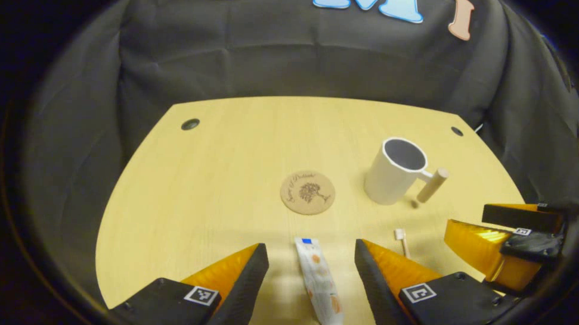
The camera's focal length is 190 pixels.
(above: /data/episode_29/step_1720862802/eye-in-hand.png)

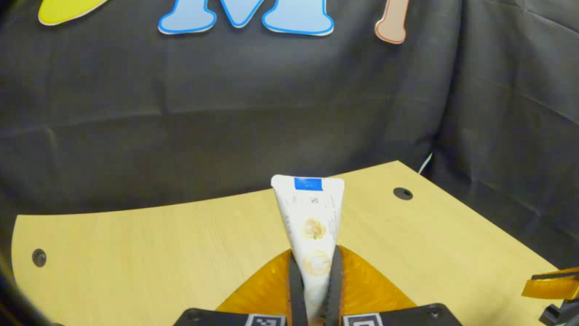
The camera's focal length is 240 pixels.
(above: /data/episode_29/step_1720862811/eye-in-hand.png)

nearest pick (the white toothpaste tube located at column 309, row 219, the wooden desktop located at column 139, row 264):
white toothpaste tube
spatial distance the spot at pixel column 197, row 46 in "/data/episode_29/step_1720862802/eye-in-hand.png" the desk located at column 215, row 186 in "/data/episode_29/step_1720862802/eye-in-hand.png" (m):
0.636
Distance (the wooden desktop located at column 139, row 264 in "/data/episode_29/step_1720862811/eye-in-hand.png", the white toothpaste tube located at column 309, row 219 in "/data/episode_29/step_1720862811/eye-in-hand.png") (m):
0.358
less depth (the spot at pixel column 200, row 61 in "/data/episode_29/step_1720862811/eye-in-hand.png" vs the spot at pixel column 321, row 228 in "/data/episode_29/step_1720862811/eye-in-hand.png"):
spot at pixel column 321, row 228 in "/data/episode_29/step_1720862811/eye-in-hand.png"
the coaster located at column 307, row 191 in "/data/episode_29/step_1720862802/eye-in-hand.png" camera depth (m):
0.338
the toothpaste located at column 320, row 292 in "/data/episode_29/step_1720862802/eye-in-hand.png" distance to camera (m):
0.197
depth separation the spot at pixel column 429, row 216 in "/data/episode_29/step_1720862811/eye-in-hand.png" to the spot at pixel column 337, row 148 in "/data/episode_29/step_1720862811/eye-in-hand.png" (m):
0.266
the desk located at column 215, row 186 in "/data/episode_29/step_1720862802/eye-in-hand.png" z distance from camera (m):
0.344
